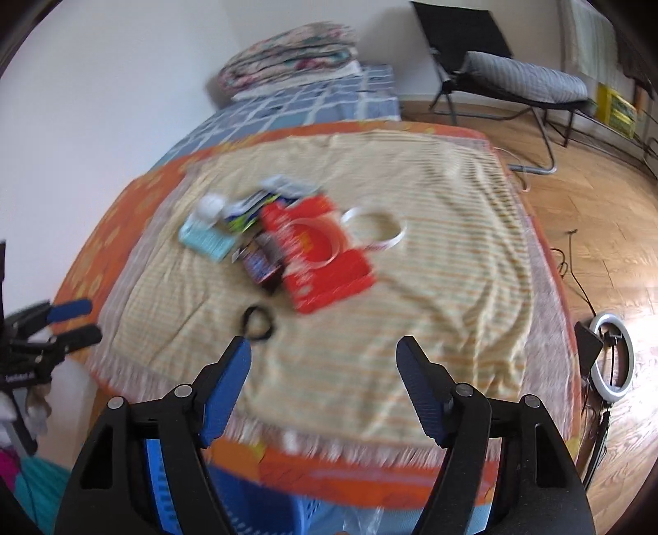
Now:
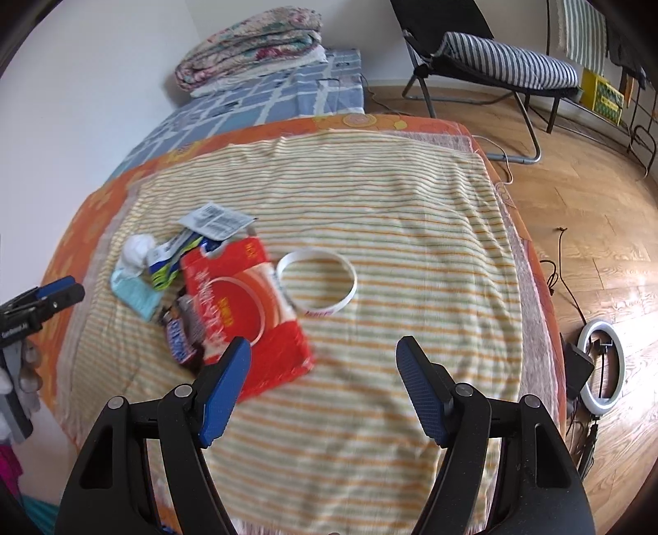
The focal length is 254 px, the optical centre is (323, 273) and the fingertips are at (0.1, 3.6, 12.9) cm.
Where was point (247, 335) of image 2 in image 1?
[322, 257]
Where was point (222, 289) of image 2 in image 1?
[300, 228]
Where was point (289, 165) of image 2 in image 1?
[344, 153]
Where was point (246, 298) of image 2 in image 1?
[320, 234]
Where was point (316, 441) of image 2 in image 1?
[376, 339]
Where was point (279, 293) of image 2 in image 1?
[345, 232]
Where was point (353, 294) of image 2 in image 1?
[402, 237]
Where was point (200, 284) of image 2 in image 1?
[279, 226]
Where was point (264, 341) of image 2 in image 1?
[336, 262]
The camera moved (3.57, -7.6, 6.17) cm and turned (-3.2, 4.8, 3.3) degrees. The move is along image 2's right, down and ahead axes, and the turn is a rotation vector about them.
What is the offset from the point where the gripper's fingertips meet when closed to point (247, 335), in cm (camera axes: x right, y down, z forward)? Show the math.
Match in image 1: (322, 257)
Lens distortion: small
Corrected for the turn = (322, 257) rotated by (3.2, -4.8, -3.3) degrees = (299, 243)
Shift in y = 243 - 335 = -92 px
Pixels from centre = 243 - 273 = -30 px
Depth = (focal length × move down - pixels from centre × move ahead) / shift = (254 × (-7.6) - (-30) × 6.17) / (-92) = (-1930.4 - (-185.1)) / (-92) = -1745.3 / (-92) = 19.0 cm
Right of the camera ≈ -6.0 cm
Down from the camera ≈ 4.9 cm
Offset = (right, down, depth) - fingertips = (-6.0, 4.9, 19.0) - (0.1, 3.6, 12.9) = (-6.1, 1.3, 6.1) cm
Is that point where the fingertips would close? no
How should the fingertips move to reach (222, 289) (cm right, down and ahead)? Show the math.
Match in image 1: (300, 228)
Lens distortion: small
Corrected for the turn = (300, 228) rotated by (3.2, -4.8, -3.3) degrees = (275, 215)
Shift in y = 215 - 289 = -74 px
Pixels from centre = 215 - 273 = -58 px
Depth = (focal length × move down - pixels from centre × move ahead) / shift = (254 × (-7.6) - (-58) × 6.17) / (-74) = (-1930.4 - (-357.86)) / (-74) = -1572.54 / (-74) = 21.3 cm
Right of the camera ≈ -8.9 cm
Down from the camera ≈ 1.4 cm
Offset = (right, down, depth) - fingertips = (-8.9, 1.4, 21.3) - (0.1, 3.6, 12.9) = (-9.0, -2.2, 8.4) cm
Is that point where the fingertips would close? no
